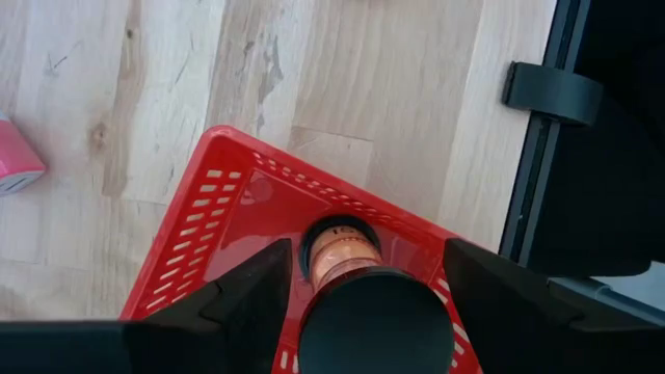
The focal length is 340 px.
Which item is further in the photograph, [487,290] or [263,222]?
[263,222]

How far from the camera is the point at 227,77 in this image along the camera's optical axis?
17.5cm

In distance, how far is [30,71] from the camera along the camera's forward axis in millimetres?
166

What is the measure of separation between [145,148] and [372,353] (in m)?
0.157

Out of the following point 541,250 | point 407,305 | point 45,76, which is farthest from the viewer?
point 541,250

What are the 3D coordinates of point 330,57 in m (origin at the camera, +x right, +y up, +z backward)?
(-0.002, 0.071, -0.179)

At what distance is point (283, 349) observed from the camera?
188mm

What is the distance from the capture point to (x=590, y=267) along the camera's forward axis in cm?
20.8

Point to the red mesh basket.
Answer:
(208, 239)

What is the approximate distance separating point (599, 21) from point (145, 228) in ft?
0.911

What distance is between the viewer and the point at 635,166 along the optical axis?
204 mm

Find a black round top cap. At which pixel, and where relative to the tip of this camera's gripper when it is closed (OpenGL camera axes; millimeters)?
(375, 324), offset (-1, -12, 32)

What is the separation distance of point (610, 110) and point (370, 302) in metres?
0.209

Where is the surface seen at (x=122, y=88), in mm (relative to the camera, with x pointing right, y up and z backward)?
(-109, 52, -171)

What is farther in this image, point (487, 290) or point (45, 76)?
point (45, 76)

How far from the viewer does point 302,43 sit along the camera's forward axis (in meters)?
0.177

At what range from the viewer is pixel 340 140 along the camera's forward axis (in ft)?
0.603

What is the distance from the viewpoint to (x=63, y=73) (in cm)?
16.8

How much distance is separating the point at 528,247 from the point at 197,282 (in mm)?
189
